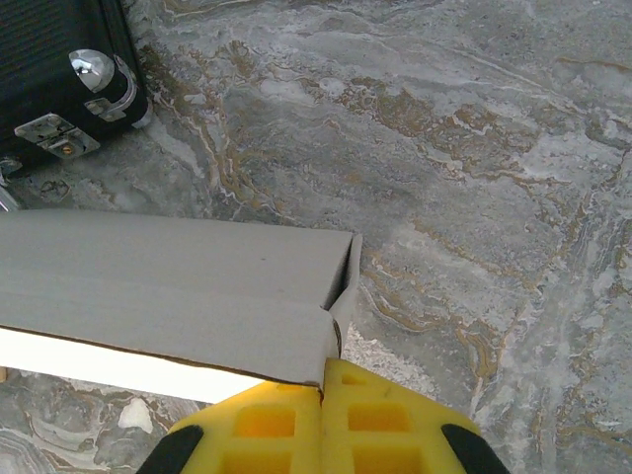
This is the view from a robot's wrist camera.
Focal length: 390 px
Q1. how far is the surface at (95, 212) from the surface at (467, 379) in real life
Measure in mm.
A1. The distance is about 244 mm.

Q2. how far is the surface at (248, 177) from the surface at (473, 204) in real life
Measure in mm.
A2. The distance is about 138 mm.

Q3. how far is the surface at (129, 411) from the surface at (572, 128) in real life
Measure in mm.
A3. The distance is about 309 mm.

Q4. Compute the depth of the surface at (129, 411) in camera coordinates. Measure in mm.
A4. About 224 mm.

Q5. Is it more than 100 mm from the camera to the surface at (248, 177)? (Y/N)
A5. Y.

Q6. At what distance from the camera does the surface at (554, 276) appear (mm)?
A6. That's 210 mm.

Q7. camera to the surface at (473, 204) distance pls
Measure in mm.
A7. That's 224 mm.

